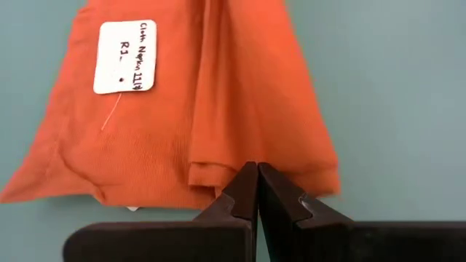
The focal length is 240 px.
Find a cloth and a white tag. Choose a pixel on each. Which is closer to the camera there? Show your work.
Cloth: pixel (226, 113), depth: about 13.6 cm
White tag: pixel (127, 53), depth: about 16.4 cm
Depths: 13.6 < 16.4
Closer: cloth
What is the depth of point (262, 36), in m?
0.141
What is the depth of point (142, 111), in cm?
14.9
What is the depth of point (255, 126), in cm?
12.7
